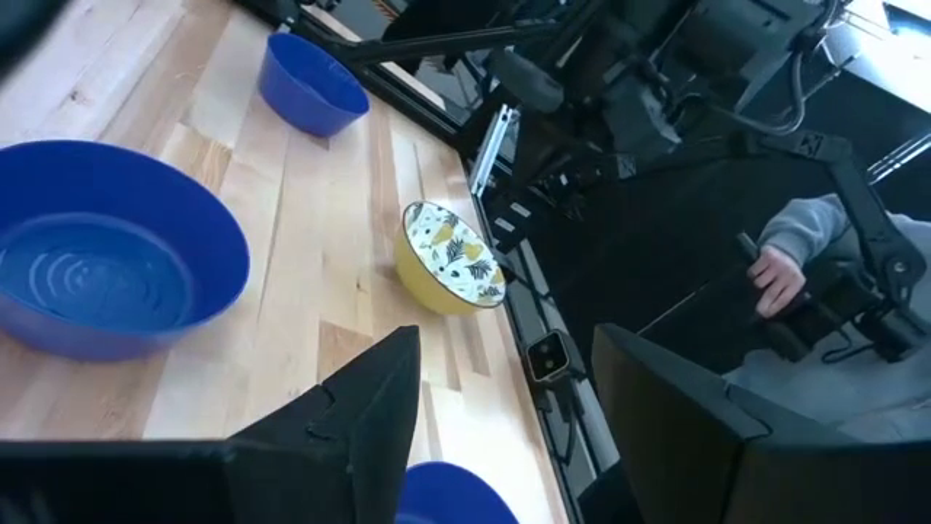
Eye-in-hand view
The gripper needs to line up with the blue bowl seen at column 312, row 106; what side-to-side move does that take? It's 17.3 cm left.
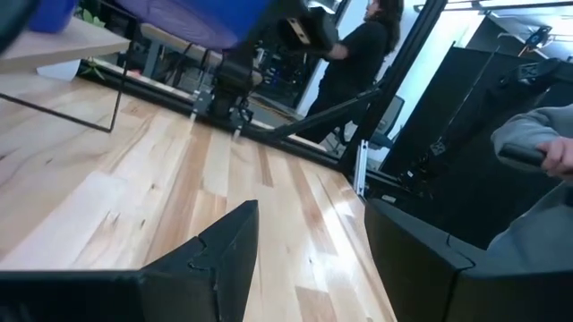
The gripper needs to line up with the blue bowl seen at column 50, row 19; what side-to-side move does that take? It's 24.3 cm left.
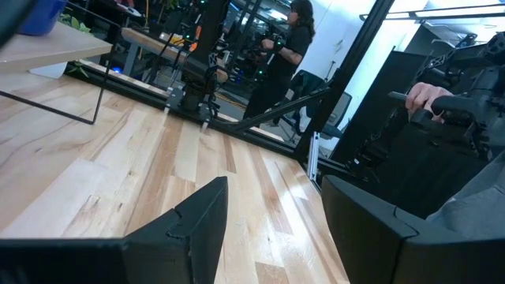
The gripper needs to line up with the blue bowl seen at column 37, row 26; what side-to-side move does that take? It's 24.9 cm left.
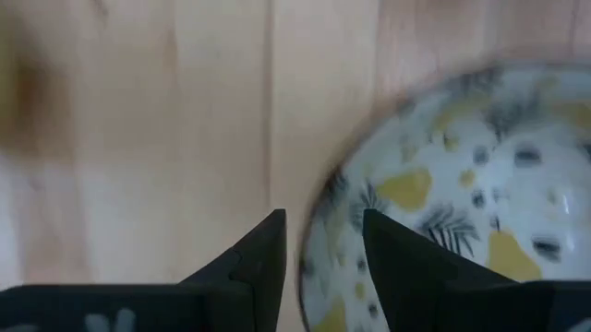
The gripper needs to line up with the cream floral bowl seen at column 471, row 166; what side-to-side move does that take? It's 6.0 cm right.
